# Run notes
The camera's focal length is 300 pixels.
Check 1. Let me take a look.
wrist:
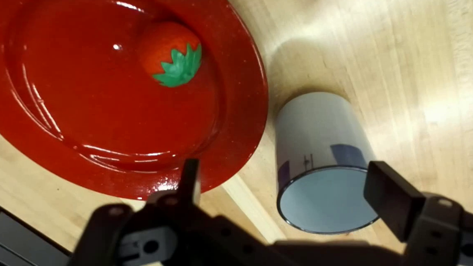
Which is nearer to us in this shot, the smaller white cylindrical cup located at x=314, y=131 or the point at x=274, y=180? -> The smaller white cylindrical cup located at x=314, y=131
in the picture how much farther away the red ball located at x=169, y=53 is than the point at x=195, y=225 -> 11.1 cm
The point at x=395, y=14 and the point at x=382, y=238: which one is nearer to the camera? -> The point at x=395, y=14
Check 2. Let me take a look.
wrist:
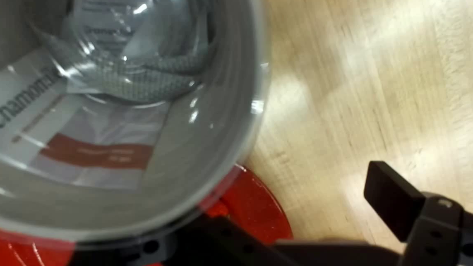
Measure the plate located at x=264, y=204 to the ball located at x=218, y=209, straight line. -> 3.7 cm
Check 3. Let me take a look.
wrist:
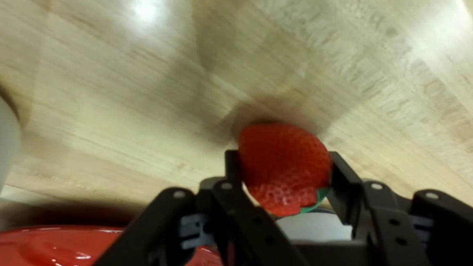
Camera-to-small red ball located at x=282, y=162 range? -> 14.0 cm
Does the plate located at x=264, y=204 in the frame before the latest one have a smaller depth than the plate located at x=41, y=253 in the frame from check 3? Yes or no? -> Yes
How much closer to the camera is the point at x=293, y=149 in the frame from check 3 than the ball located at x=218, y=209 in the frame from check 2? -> 9.6 cm
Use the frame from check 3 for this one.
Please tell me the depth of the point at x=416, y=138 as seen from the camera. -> 16.9 cm
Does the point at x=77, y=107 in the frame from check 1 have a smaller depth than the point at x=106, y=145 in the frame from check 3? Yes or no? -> No
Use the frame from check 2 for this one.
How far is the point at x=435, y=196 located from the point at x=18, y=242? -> 29.9 cm
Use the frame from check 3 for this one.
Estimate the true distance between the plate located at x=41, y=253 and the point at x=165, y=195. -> 28.9 cm
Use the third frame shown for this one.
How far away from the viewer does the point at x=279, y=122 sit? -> 15.8 cm
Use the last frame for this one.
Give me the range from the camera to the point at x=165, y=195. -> 11.4 cm
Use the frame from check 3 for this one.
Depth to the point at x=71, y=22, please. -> 11.2 cm
